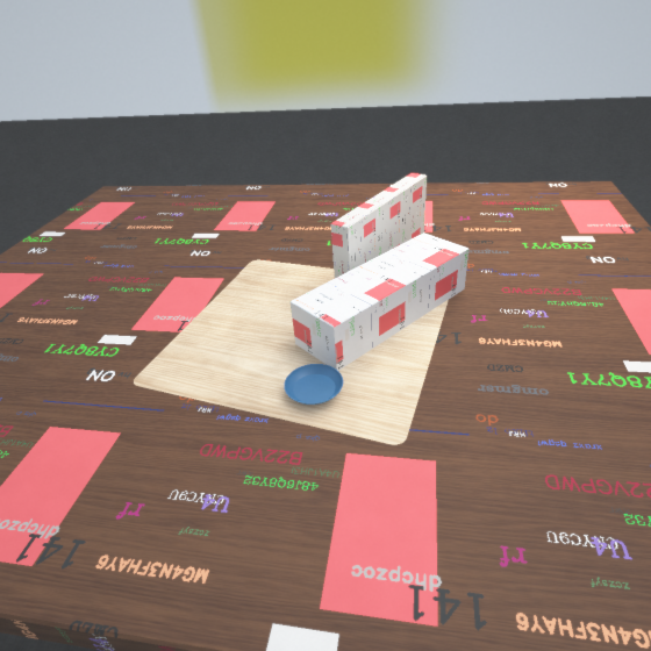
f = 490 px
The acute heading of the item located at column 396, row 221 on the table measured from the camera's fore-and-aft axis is 39 degrees.
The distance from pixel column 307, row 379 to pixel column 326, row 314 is 0.07 m.
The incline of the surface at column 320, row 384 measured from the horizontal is 0 degrees.
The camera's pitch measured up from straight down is 55 degrees.
